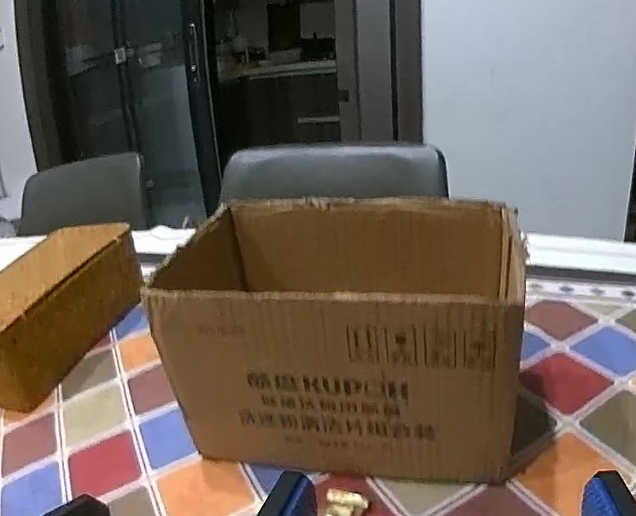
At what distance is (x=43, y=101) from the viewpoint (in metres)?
1.89

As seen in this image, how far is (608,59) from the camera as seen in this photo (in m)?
1.16

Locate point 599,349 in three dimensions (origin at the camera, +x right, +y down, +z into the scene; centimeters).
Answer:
(26.0, 8.2, 43.4)

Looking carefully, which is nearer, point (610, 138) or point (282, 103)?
point (610, 138)

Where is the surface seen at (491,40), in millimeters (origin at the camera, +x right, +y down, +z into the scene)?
(417, -584, 1249)

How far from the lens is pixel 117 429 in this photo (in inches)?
17.08

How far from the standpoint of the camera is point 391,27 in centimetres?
139.7

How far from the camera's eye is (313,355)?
0.987ft

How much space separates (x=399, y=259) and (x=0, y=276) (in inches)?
19.49

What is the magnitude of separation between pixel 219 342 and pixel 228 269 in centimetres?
13.2

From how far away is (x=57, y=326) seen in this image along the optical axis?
0.52m

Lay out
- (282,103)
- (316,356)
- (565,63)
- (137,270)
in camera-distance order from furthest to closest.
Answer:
(282,103)
(565,63)
(137,270)
(316,356)

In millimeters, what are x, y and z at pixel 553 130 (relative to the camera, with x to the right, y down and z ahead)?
(610, -360, 1291)

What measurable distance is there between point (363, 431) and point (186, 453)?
163 mm

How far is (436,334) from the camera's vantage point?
10.65 inches

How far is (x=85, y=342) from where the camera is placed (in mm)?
558

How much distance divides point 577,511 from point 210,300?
0.876 feet

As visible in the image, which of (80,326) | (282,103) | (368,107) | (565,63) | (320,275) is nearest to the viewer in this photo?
(320,275)

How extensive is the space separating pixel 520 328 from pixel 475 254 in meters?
0.14

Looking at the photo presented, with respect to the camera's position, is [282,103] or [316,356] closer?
[316,356]

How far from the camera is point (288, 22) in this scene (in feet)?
12.16

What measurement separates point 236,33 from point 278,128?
930 millimetres
